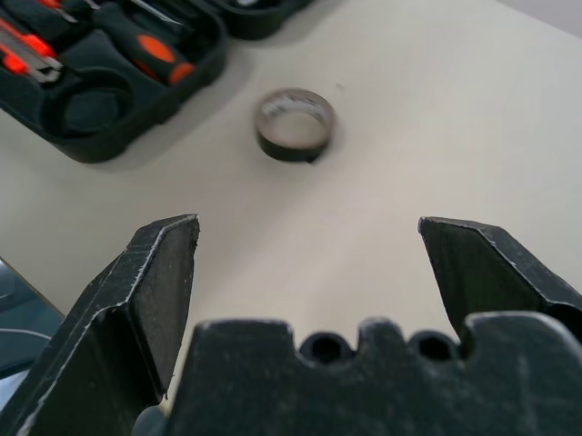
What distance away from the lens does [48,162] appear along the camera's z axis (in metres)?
0.24

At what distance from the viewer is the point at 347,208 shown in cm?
23.2

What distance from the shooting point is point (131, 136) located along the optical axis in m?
0.23

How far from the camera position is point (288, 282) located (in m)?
0.21

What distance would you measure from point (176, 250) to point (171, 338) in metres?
0.02

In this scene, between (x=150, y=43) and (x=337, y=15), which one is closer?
(x=150, y=43)

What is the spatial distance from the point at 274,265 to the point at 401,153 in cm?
11.8

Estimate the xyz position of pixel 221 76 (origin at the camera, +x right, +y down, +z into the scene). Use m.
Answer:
(-0.049, -0.106, 0.270)

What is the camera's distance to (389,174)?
24.2 centimetres

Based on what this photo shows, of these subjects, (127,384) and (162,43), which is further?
(162,43)

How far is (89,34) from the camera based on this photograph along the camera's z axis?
0.837 ft

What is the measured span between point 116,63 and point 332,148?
15.7cm

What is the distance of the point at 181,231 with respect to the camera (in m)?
0.09

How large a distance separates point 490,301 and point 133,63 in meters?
0.26

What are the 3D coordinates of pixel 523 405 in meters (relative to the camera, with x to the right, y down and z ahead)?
(0.027, 0.022, 0.041)

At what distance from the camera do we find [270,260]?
0.22 meters

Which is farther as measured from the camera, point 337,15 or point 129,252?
point 337,15

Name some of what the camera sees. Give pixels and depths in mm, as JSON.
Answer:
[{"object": "dark tape roll", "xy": [293, 123], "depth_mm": 250}]
